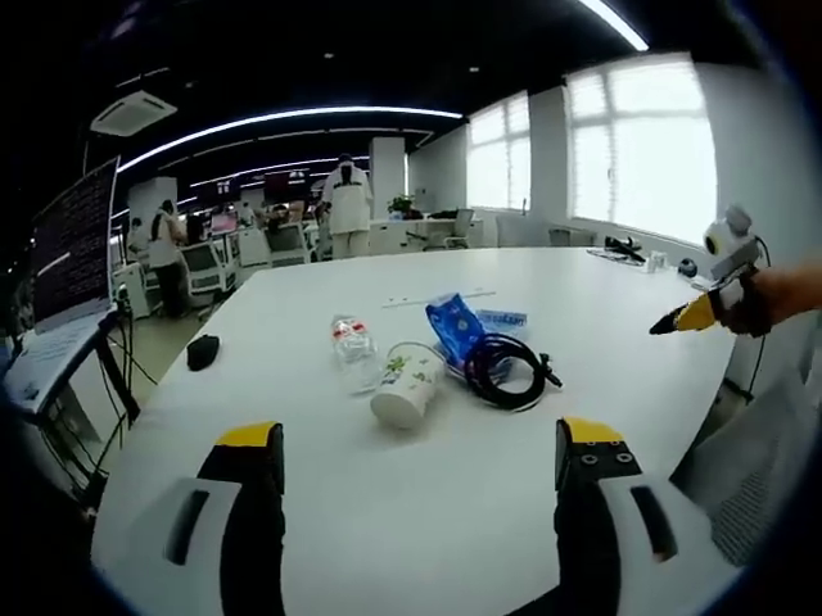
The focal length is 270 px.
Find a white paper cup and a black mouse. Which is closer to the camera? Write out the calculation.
White paper cup: pixel (415, 368), depth ~ 27.8 cm
Black mouse: pixel (201, 349), depth ~ 35.7 cm
Depths: 27.8 < 35.7
Closer: white paper cup
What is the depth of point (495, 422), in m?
0.270
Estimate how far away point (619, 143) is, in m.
1.719
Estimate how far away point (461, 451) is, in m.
0.237
